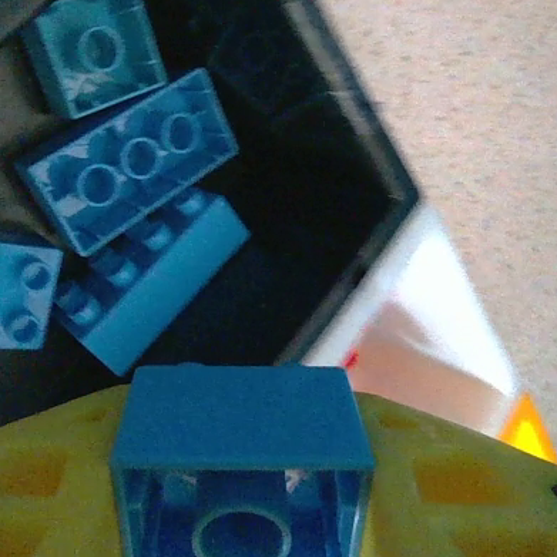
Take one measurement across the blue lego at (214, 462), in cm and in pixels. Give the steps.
True size ≈ 3.2 cm
Opposite edges: (110, 462), (373, 462)
Size in pixels = 373 − 110 = 263 px
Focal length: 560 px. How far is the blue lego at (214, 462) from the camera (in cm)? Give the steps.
Depth = focal length × true size ÷ size in pixels = 560 × 3.2 ÷ 263 = 6.8 cm
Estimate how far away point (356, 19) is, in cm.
24.8
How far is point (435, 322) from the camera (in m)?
0.218
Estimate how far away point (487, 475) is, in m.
0.067
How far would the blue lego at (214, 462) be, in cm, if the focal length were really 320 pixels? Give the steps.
Depth = focal length × true size ÷ size in pixels = 320 × 3.2 ÷ 263 = 3.9 cm
